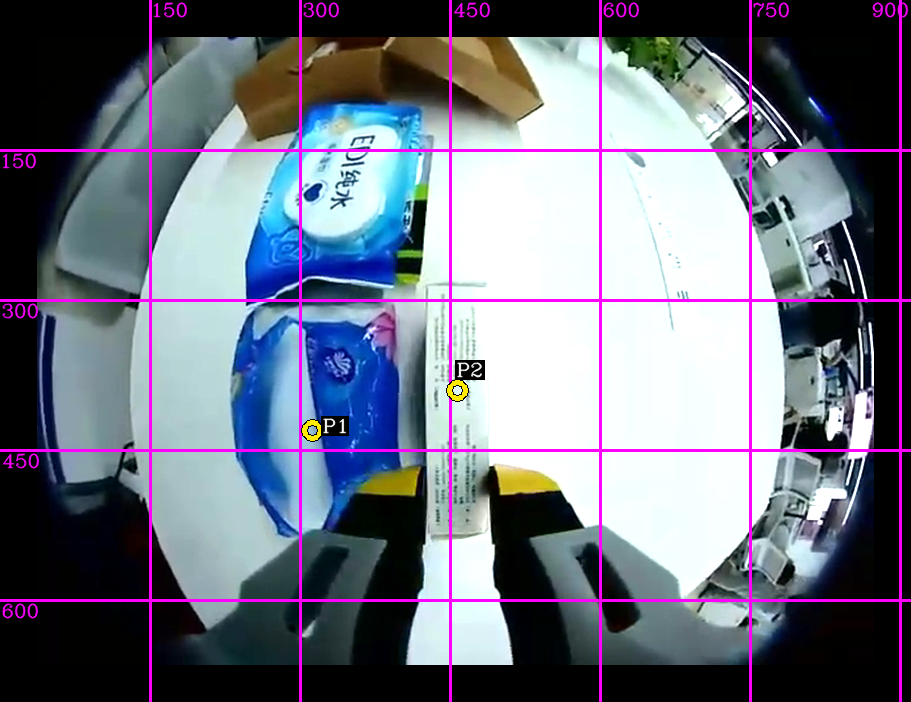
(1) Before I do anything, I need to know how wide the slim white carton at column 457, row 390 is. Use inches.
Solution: 1.1 in.
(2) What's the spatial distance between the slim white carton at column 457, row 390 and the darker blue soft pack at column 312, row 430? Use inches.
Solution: 2.7 in.
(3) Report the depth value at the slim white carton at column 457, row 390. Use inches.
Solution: 4.6 in.
